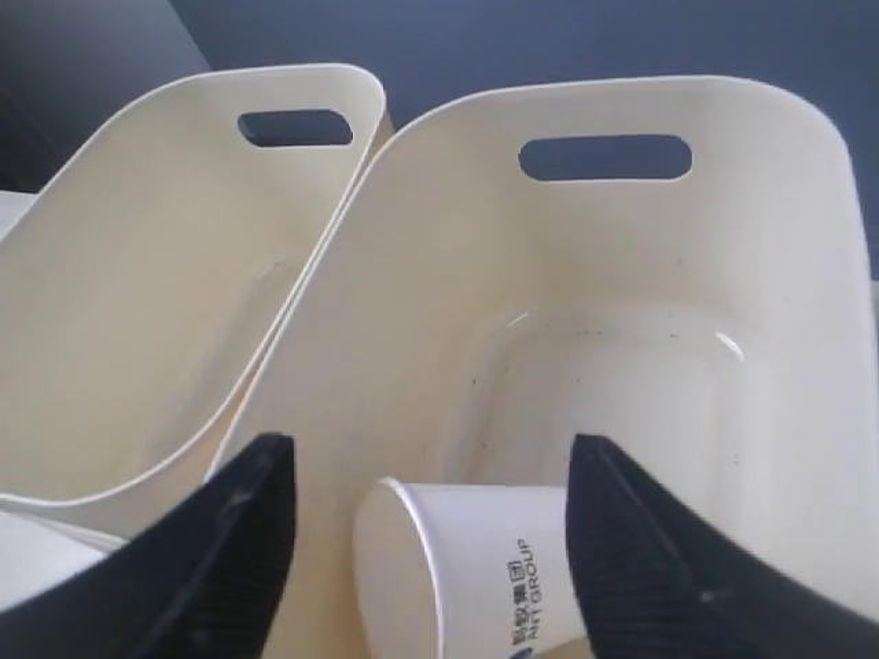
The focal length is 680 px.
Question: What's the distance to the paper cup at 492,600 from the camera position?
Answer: The depth is 8.2 in.

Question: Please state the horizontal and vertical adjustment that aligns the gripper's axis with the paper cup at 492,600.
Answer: You'd go 0.7 in right and 3.4 in down.

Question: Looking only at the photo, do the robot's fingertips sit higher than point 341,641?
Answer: Yes.

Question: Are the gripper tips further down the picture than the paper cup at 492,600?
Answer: No.

